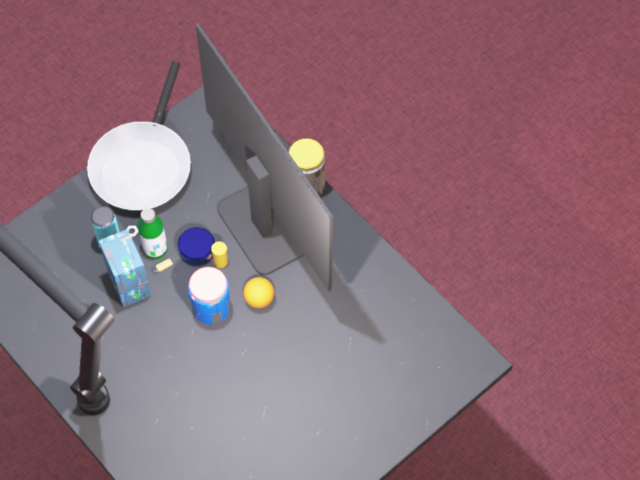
(1) Is the pan near (141, 160) less than 5.3 m away from where the picture was taken?
A. Yes
B. No
Solution: A. Yes
(2) Is the cylinder near (219, 255) less than 5 m away from where the picture was taken?
A. No
B. Yes
Solution: B. Yes
(3) Is point (91, 395) less than 6.4 m away from where the picture was taken?
A. No
B. Yes
Solution: B. Yes
